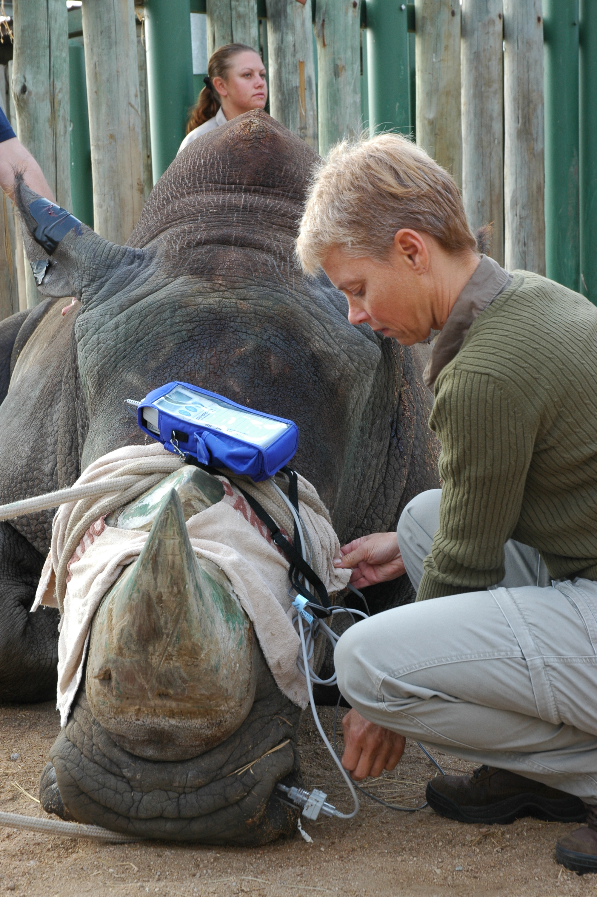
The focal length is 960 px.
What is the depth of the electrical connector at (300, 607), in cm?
238.3
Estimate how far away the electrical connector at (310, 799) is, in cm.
224.8
